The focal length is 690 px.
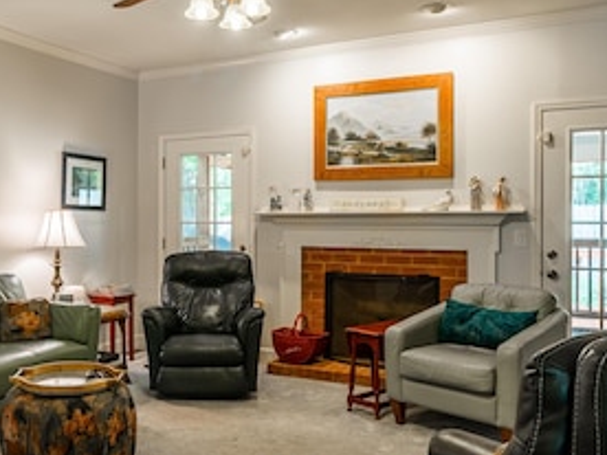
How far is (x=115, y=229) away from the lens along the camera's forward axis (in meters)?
6.06

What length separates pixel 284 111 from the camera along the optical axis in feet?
19.2

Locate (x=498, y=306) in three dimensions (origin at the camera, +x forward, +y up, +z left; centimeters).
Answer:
(452, -48, -115)

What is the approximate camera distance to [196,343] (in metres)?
4.57

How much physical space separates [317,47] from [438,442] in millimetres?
4008

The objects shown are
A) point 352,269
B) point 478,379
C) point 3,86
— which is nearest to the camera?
point 478,379

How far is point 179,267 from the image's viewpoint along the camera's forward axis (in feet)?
17.0

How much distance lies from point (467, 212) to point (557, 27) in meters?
1.39

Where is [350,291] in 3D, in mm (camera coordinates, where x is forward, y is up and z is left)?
(5723, -511, -347)

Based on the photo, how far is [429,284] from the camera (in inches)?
216

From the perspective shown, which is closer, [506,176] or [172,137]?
[506,176]

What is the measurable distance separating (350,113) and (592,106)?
1.66 meters

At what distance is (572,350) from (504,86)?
168 inches

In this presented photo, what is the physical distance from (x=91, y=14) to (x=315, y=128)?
2.05 m

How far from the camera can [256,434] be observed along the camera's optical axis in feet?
12.9

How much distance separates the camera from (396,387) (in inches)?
167

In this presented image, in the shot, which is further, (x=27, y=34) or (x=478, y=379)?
(x=27, y=34)

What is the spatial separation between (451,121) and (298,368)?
2.17 metres

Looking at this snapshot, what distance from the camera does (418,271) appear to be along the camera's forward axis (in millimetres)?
5466

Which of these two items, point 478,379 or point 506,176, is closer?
point 478,379

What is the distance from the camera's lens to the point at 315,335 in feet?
18.4

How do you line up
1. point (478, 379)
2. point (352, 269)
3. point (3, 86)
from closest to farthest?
point (478, 379)
point (3, 86)
point (352, 269)

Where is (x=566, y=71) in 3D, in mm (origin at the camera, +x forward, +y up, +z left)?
(5107, 1070, -1747)
